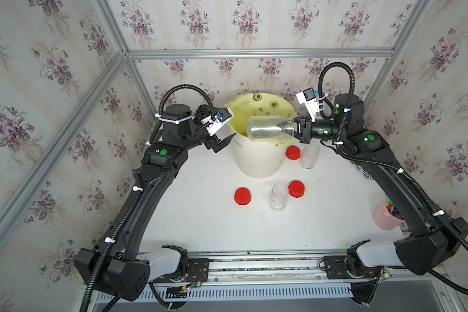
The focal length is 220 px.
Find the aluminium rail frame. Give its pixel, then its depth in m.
(277, 274), 0.742 m
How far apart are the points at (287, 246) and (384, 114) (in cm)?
79.5
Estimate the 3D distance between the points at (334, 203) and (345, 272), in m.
0.26
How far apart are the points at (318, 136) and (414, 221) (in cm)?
27.7
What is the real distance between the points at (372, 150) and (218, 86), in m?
0.84
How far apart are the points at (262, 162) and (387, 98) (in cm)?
71.8
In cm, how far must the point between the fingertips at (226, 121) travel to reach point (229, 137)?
7.7
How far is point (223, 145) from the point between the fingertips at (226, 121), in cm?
10.0
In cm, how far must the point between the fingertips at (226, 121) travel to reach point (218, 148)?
10.1
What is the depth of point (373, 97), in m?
1.16
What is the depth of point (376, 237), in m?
0.85
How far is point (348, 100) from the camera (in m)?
0.50
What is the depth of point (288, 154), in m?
1.05
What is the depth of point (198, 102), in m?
1.19
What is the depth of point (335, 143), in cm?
54.1
